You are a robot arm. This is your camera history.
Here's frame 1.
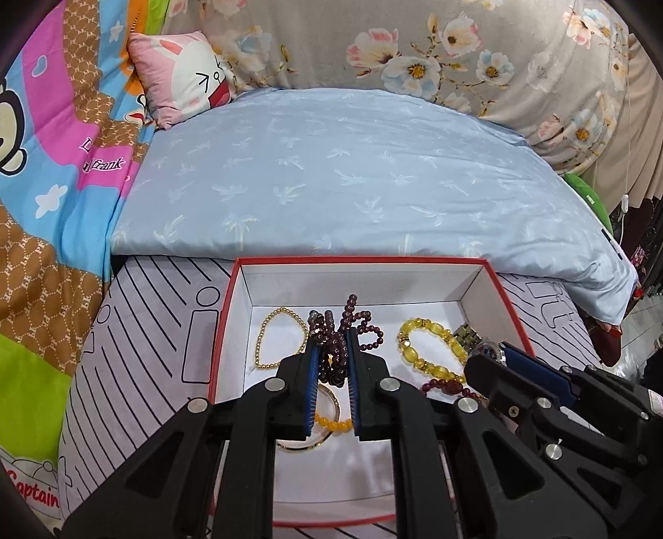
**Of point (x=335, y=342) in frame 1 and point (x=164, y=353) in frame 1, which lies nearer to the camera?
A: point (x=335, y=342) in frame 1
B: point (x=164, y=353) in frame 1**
A

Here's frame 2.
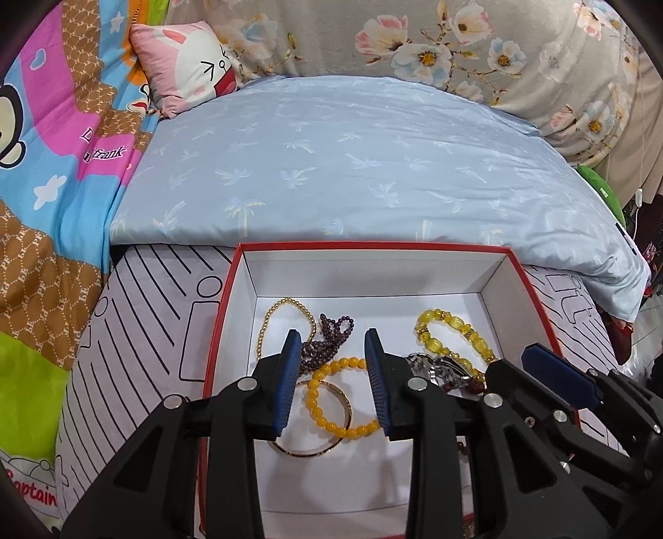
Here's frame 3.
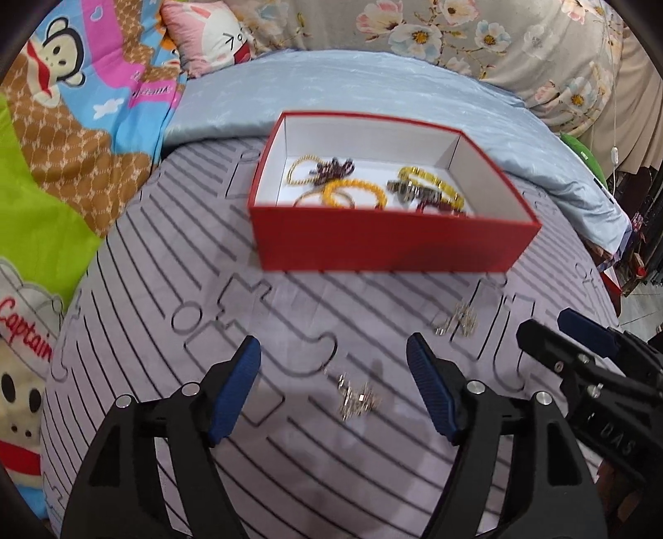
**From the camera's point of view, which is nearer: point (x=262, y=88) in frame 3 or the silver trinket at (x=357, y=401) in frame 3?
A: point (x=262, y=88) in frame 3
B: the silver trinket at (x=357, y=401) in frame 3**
B

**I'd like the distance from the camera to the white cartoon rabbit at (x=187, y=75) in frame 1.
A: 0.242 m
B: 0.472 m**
B

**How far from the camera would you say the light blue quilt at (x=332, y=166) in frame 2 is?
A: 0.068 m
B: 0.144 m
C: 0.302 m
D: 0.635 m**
C

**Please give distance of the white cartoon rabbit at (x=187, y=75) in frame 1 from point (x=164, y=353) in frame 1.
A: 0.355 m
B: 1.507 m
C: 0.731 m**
C

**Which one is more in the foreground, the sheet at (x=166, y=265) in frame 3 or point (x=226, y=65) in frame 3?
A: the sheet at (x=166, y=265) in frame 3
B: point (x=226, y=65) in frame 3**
A

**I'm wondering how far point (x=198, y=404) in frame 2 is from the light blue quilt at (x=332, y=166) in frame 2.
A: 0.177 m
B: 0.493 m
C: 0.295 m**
C

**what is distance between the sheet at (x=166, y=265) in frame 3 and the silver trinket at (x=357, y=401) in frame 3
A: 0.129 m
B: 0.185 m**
B

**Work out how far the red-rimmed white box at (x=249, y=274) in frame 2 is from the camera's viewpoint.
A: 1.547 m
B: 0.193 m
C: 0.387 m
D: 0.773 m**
B

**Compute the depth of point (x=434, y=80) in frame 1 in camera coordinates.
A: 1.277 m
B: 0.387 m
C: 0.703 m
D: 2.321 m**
C

